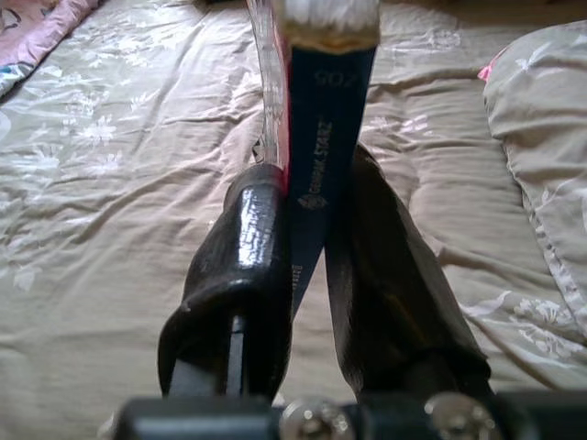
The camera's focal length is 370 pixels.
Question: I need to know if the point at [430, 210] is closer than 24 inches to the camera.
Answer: Yep.

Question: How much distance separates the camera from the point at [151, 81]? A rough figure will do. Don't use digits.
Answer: Twenty-nine inches.

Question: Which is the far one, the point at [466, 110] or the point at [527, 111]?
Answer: The point at [466, 110].

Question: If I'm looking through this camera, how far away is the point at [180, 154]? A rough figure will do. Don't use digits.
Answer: Twenty-three inches.

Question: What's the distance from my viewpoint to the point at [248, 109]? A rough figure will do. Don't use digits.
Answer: Twenty-five inches.

